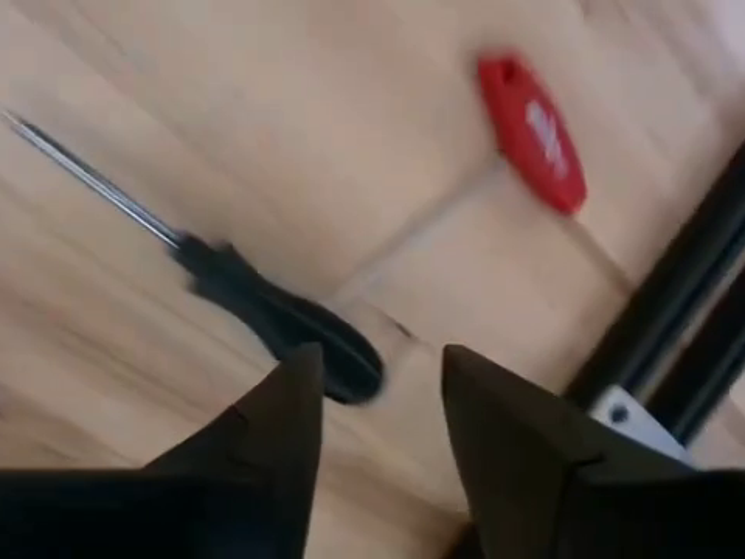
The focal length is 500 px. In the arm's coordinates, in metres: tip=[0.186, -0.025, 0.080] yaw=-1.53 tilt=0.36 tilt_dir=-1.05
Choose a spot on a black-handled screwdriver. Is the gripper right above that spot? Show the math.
Black-handled screwdriver: pixel (283, 317)
Where the gripper would land: (303, 294)
Error right in the image ≈ -0.008 m
Error up in the image ≈ -0.007 m
Image right, in the arm's axes = (cos(yaw), sin(yaw)) = (cos(-1.53), sin(-1.53)) = (0.041, -0.999)
Image up, in the arm's axes = (-sin(yaw), cos(yaw)) = (0.999, 0.041)
Move = error right × image right + error up × image up = -0.008 × (0.041, -0.999) + (-0.007) × (0.999, 0.041) = (-0.007, 0.008) m
Goal = tip + move = (0.186, -0.025) + (-0.007, 0.008) = (0.179, -0.017) m
Length of the move = √((-0.007)² + 0.008²) = 0.011 m
Lined up (within 0.02 m)? 0.011 < 0.02, so yes
